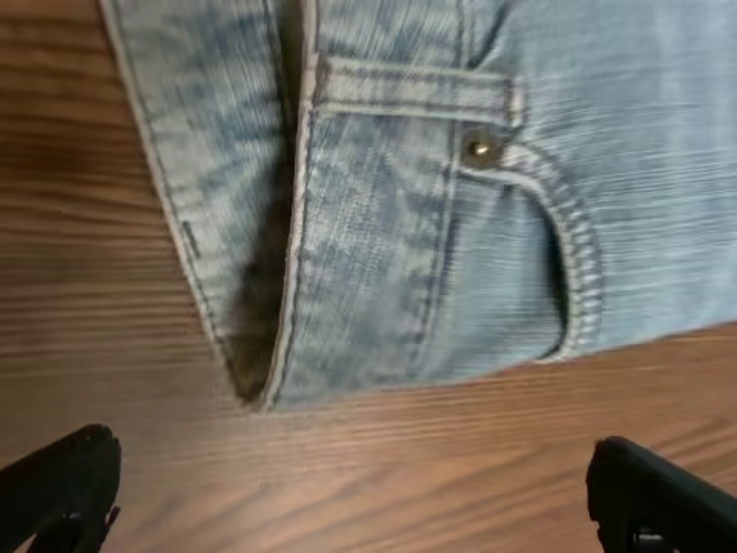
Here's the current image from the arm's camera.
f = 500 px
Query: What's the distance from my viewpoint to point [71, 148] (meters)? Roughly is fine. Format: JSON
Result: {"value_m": 0.13}
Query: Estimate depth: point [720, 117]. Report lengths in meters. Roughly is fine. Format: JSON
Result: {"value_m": 0.17}
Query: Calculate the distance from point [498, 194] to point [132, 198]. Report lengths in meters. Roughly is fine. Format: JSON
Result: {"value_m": 0.11}
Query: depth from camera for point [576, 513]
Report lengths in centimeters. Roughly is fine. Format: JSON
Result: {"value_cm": 25}
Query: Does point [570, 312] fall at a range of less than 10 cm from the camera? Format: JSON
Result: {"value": false}
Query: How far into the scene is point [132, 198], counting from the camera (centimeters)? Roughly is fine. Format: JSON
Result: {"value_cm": 14}
